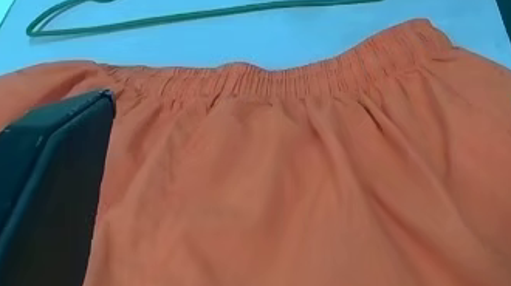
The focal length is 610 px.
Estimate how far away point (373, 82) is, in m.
0.325
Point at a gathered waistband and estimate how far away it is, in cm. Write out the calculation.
Pixel: (398, 48)
Edges: (138, 93), (452, 46)
Apparent size = √((452 − 138)² + (93 − 46)²) = 317 px
Physical size ≈ 18.2 cm
Depth = focal length × physical size / apparent size = 610 × 18.2 / 317 = 35.0 cm
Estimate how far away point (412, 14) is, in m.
0.385
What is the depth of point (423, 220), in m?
0.256
